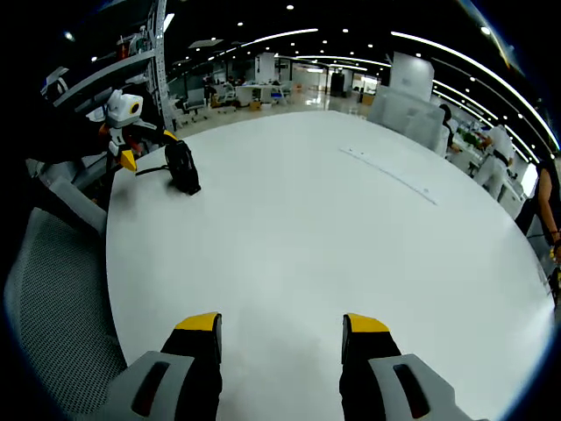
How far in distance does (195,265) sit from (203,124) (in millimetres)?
3730

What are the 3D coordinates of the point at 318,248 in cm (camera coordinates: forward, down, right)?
(22.7, 3.1, 4.4)

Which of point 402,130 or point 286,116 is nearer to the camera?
point 286,116

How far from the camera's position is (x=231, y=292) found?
0.182 meters

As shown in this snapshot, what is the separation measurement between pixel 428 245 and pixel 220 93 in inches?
199.16

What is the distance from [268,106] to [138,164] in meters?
4.159

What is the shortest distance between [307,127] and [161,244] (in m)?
0.558

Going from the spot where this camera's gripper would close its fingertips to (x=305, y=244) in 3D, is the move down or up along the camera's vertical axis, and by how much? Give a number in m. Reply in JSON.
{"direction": "up", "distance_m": 0.036}

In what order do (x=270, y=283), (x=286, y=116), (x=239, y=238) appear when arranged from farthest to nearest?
(x=286, y=116) > (x=239, y=238) > (x=270, y=283)

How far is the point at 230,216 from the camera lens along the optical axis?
262mm

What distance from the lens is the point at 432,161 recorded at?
50.0 cm

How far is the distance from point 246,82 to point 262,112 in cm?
181.4

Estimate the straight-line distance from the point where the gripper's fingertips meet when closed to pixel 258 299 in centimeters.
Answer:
6.4

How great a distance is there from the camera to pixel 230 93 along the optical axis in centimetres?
366.5

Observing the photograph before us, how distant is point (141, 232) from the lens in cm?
23.4

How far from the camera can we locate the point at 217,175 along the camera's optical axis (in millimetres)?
337

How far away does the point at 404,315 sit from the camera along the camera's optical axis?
0.162 m

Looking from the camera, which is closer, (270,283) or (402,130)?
(270,283)

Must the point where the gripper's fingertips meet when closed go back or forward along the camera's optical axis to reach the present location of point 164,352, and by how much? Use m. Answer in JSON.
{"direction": "back", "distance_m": 0.070}

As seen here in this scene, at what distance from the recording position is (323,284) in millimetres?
193

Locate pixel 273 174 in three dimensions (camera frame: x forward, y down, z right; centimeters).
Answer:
(34.0, -9.2, -1.8)

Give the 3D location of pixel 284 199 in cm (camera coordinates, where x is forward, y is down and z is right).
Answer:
(29.2, -3.9, 0.2)

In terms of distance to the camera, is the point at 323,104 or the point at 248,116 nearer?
the point at 248,116

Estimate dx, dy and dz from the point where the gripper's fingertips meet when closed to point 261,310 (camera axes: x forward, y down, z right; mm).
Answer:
(45, 25, -26)

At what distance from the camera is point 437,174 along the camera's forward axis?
42.4 centimetres

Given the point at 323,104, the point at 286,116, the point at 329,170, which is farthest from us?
the point at 323,104

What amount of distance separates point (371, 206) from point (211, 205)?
26.3cm
